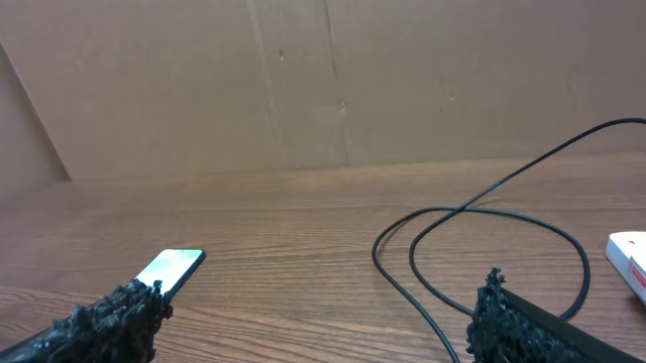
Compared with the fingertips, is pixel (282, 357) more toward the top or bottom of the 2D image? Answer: Pixel (282, 357) is nearer the bottom of the 2D image than the fingertips.
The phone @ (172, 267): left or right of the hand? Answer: Looks like left.
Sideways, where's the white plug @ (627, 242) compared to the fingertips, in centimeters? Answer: It's 29.0 centimeters to the right.
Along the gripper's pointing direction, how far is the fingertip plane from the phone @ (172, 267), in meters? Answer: About 0.274 meters along the axis.
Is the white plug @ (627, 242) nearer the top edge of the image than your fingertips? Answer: Yes.
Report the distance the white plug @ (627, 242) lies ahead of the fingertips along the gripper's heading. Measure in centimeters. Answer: Roughly 18.7 centimeters.
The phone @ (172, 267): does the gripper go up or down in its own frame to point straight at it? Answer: Go down.
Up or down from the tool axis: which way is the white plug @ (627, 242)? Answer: It's down in the gripper's frame.
